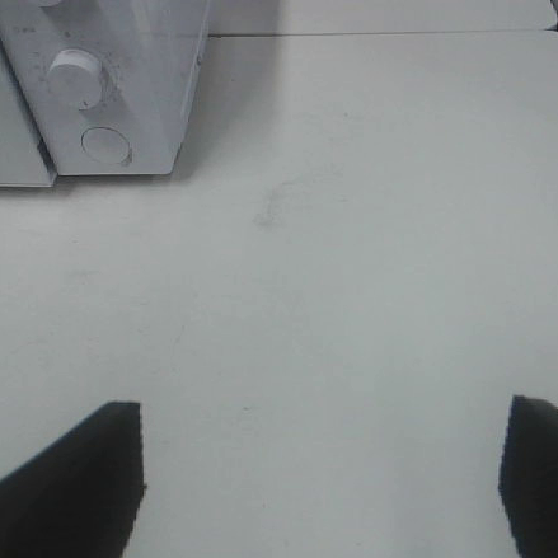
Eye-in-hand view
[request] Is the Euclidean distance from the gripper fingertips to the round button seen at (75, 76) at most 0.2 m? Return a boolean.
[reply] False
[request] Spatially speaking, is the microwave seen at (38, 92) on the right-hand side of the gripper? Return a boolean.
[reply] False
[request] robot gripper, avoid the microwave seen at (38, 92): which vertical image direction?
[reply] Down.
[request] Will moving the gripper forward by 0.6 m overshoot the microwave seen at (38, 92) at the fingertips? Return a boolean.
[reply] True
